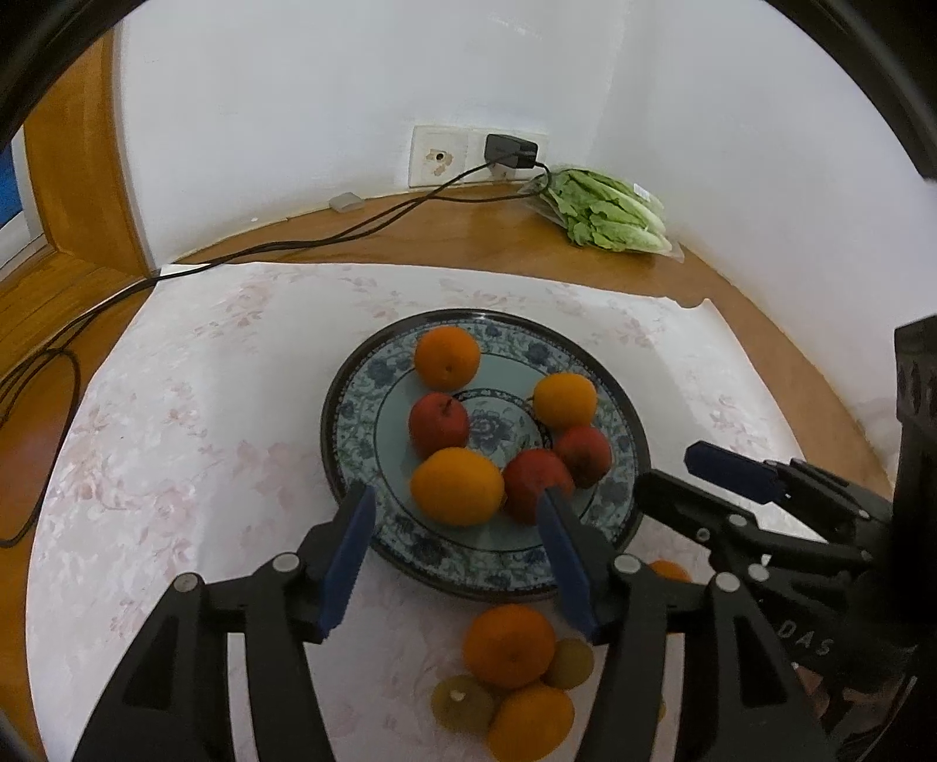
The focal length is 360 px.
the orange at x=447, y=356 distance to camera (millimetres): 183
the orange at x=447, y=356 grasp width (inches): 1.4
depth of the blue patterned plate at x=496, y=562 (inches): 5.7
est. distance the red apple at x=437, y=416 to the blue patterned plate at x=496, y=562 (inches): 2.7
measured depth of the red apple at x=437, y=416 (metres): 0.159
